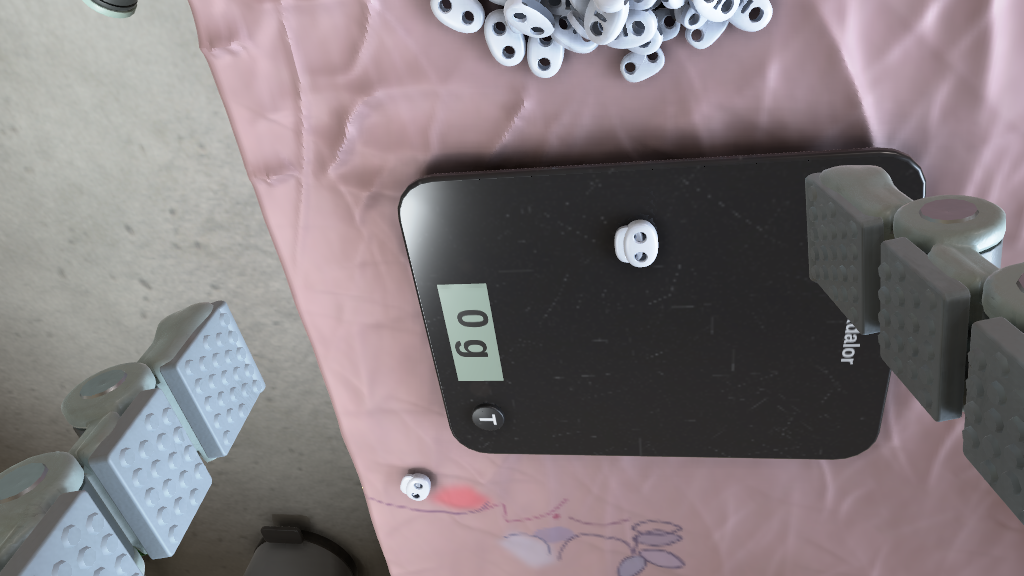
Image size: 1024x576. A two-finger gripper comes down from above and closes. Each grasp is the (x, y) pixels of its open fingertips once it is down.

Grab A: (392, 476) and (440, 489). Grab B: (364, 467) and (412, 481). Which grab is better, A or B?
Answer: A

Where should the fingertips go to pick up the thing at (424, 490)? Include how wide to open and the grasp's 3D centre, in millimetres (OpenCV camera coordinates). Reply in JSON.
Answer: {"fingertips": [[386, 473], [447, 492]], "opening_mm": 40, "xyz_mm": [-59, 122, 458]}

